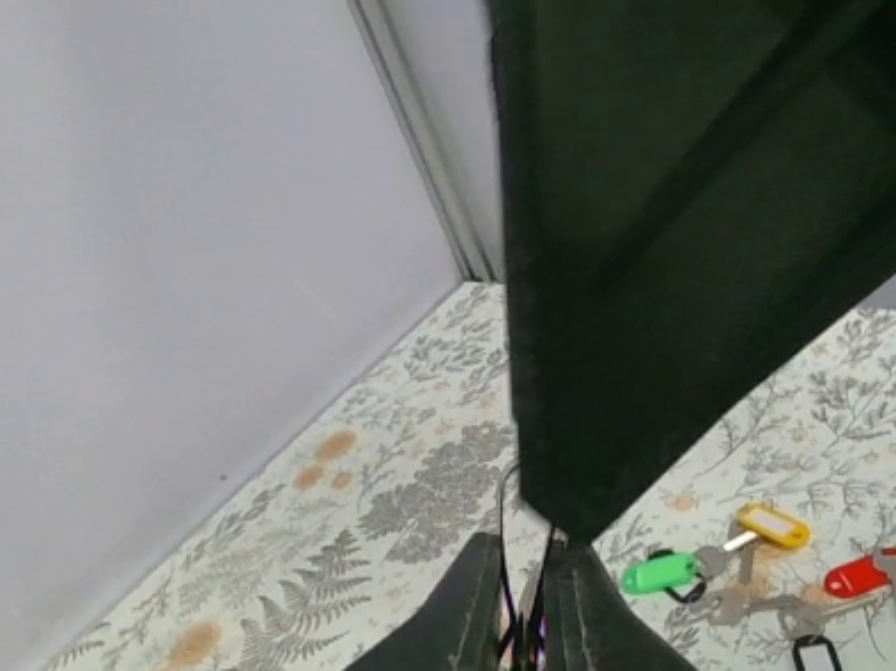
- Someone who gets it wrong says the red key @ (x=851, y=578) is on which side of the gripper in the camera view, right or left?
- Left.
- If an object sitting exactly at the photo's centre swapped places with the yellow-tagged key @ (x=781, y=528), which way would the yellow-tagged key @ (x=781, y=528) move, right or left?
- Left.
